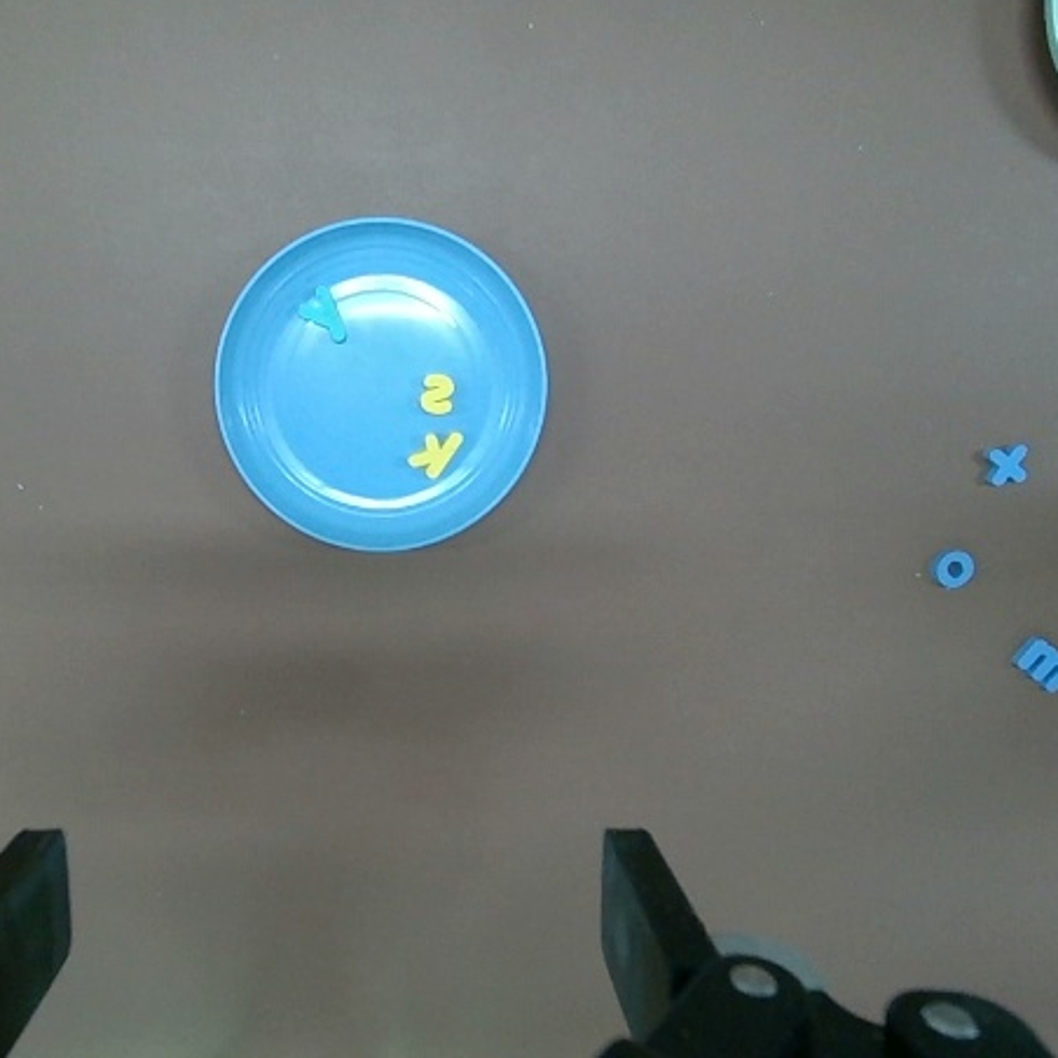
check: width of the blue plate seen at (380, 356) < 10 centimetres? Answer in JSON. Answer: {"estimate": false}
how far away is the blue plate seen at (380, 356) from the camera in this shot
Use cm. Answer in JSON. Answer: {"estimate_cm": 55.4}
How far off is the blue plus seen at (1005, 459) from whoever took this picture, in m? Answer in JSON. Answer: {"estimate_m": 0.578}
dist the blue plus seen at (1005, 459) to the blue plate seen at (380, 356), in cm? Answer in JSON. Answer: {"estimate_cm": 40.7}
